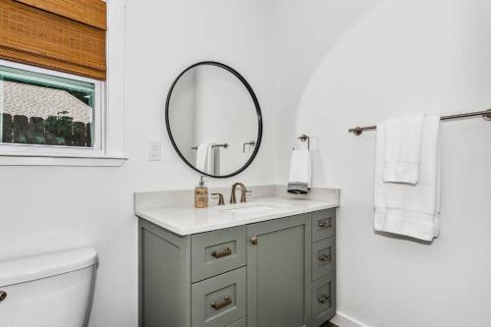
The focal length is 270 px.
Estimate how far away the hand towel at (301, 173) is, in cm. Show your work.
Edges: (303, 148), (298, 193)
Real size ≈ 32.7 cm
Apparent size = √((303 - 298)² + (193 - 148)²) = 45 px
Depth = focal length · real size / apparent size = 270 · 32.7 / 45 = 196.2 cm
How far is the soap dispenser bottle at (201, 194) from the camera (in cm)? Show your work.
Edges: (201, 175), (201, 208)
Real size ≈ 19.5 cm
Apparent size = 208 - 175 = 33 px
Depth = focal length · real size / apparent size = 270 · 19.5 / 33 = 159.5 cm
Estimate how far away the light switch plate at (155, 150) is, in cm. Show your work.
Edges: (154, 141), (154, 161)
Real size ≈ 11.6 cm
Apparent size = 161 - 141 = 20 px
Depth = focal length · real size / apparent size = 270 · 11.6 / 20 = 156.6 cm
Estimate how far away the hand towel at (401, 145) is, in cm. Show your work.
Edges: (406, 116), (399, 183)
Real size ≈ 34.9 cm
Apparent size = √((406 - 399)² + (183 - 116)²) = 67 px
Depth = focal length · real size / apparent size = 270 · 34.9 / 67 = 140.6 cm
